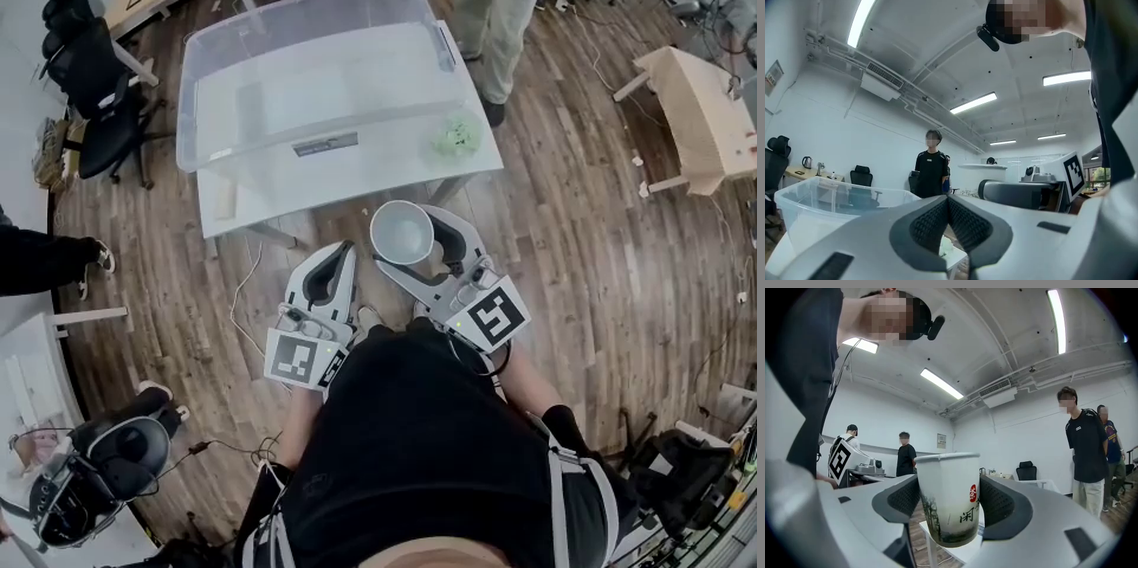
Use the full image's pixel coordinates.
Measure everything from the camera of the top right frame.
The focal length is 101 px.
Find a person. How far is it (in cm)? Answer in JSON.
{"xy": [932, 168], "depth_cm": 134.7}
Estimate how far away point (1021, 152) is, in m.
4.51
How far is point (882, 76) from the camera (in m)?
1.66
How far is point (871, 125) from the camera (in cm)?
214.3
